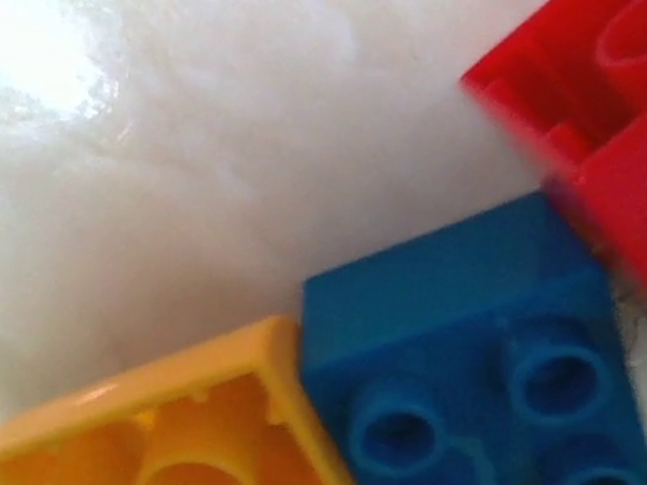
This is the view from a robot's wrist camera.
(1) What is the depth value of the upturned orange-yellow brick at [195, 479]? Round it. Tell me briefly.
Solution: Maybe 3 inches.
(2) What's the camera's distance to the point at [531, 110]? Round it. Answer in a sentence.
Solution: That's 3 inches.
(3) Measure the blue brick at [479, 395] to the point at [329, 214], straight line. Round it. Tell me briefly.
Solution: Approximately 1 inch.
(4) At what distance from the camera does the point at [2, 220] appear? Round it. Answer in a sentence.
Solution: The point at [2, 220] sits about 3 inches away.
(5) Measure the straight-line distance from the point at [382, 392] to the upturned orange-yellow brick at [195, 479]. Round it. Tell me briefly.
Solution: Somewhere around 1 inch.
